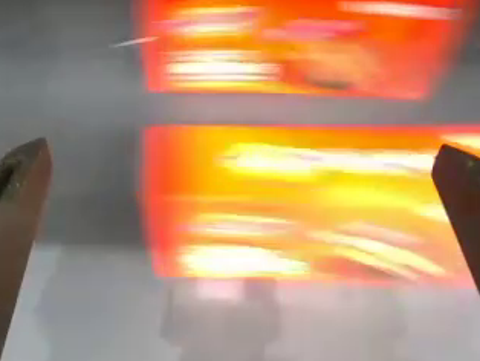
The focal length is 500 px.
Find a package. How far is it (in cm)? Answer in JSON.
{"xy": [271, 19], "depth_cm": 34.3}
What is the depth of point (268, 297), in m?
0.31
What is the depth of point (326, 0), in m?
0.34
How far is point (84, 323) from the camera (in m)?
0.30
